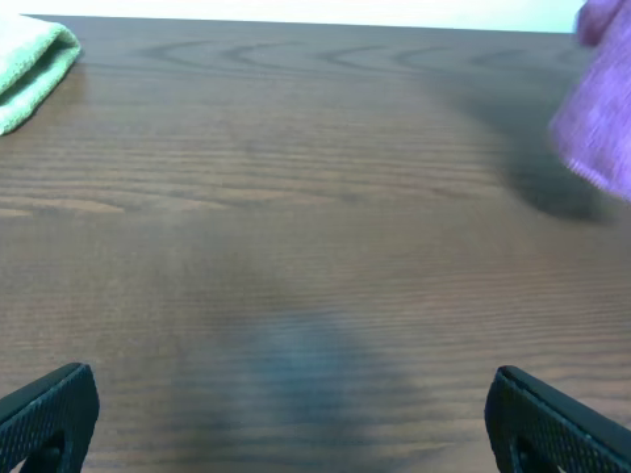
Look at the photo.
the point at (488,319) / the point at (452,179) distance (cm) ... 14.1
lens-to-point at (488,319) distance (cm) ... 27.7
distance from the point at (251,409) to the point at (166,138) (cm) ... 24.5
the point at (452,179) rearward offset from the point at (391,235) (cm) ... 5.7
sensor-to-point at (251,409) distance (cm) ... 21.7
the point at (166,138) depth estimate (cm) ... 36.1
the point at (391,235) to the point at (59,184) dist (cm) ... 25.0
